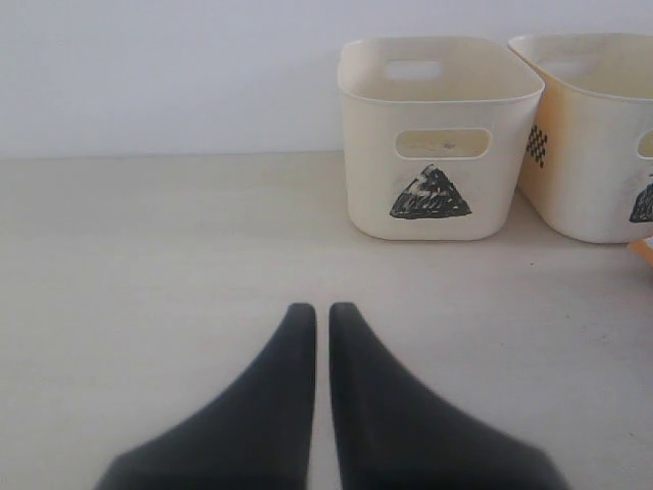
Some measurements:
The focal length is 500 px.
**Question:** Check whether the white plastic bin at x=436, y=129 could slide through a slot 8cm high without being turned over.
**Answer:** No.

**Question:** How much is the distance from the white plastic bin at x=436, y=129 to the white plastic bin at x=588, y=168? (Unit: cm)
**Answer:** 14.8cm.

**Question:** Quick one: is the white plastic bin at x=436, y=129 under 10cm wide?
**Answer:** No.

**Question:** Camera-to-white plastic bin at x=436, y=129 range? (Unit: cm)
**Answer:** 41.4cm.

